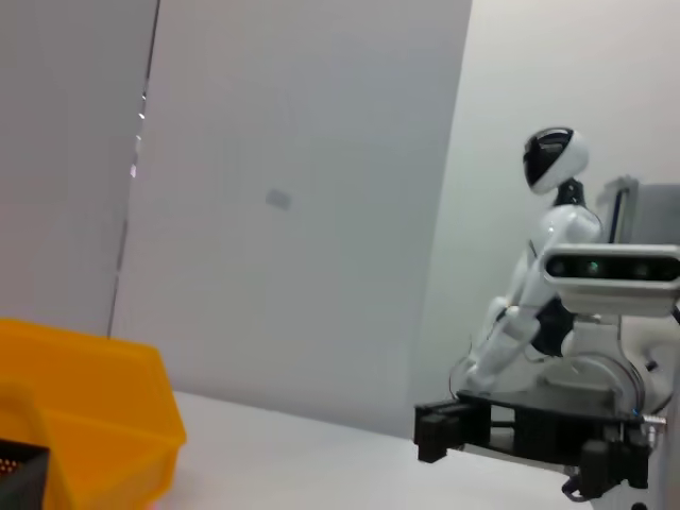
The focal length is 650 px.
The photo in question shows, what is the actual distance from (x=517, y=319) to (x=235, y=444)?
1492 mm

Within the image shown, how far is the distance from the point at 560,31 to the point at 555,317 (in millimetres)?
1157

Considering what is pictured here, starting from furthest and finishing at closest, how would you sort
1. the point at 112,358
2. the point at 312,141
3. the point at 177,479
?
the point at 312,141 → the point at 177,479 → the point at 112,358

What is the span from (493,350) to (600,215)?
54.7 cm

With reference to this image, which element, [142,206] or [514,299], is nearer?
[142,206]

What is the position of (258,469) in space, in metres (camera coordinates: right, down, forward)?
(-0.070, 0.198, 0.610)

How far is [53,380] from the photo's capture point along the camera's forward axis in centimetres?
48.6

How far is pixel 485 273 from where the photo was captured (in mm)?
2572

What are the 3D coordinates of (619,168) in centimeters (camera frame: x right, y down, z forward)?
(109.8, -34.4, 250.3)

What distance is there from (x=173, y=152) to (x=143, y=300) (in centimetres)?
20.0

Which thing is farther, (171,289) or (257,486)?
(171,289)

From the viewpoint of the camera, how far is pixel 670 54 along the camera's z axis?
8.117 feet

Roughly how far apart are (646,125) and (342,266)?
210.1cm

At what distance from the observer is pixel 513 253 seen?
2.556 metres

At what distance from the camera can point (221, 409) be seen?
2.581 ft

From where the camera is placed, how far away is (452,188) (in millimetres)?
2574

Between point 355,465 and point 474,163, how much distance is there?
206.1cm

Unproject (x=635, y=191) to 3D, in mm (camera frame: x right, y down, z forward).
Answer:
(881, -193, 1903)

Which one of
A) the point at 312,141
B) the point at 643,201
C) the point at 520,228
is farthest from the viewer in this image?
the point at 520,228

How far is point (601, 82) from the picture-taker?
2496 millimetres

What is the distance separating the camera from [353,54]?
0.822 m

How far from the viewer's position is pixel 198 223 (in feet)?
2.797

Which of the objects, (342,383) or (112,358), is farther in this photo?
(342,383)
